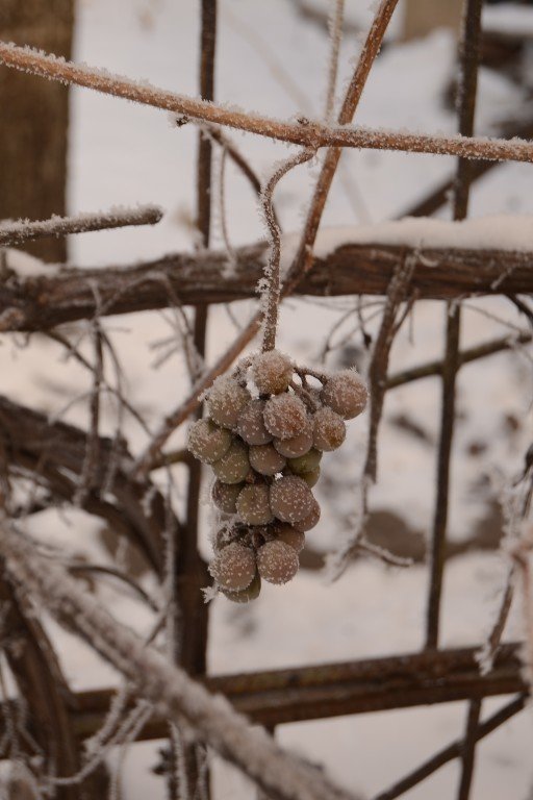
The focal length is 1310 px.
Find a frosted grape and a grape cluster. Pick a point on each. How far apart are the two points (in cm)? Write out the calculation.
Frosted grape: pixel (227, 401), depth ~ 41.1 cm
Grape cluster: pixel (270, 463), depth ~ 41.6 cm
Offset across the image ~ 2.4 cm
Depth offset = 41.6 - 41.1 = 0.5 cm
Distance = sqrt(offset across the image**2 + depth offset**2) = sqrt(2.4**2 + 0.5**2) = 2.5 cm
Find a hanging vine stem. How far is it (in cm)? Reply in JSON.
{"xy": [276, 248], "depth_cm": 41.7}
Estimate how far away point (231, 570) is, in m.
0.41
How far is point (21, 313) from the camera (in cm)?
61.9
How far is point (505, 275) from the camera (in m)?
0.60
